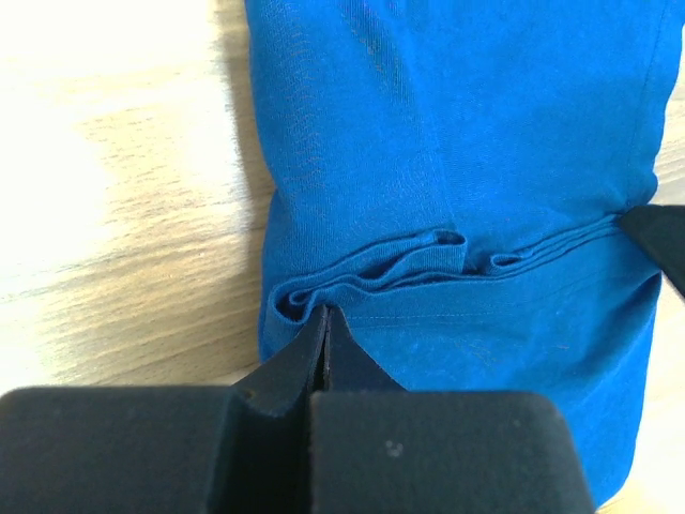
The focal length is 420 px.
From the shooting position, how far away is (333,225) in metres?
0.137

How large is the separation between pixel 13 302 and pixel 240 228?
0.067 metres

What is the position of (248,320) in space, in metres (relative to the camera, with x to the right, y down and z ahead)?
(-0.034, 0.021, 0.149)

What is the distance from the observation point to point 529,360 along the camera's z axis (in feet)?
0.670

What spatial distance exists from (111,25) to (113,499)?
0.413 feet

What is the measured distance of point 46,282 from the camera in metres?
0.120

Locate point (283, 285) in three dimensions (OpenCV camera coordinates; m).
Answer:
(-0.020, 0.008, 0.137)

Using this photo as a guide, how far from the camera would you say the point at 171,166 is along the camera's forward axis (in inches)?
5.00

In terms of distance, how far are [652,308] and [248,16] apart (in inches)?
9.62

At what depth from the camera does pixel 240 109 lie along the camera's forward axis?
5.19 inches

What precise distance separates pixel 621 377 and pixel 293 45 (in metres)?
0.241

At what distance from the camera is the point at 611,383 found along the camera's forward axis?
0.229 m

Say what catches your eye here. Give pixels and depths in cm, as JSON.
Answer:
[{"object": "navy t-shirt", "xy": [460, 161], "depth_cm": 16.1}]

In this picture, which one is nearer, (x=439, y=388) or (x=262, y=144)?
(x=262, y=144)

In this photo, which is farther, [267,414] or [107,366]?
[107,366]

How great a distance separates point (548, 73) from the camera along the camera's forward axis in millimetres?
171

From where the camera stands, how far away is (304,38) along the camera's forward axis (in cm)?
12.1

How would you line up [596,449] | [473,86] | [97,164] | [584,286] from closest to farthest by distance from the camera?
[97,164] < [473,86] < [584,286] < [596,449]
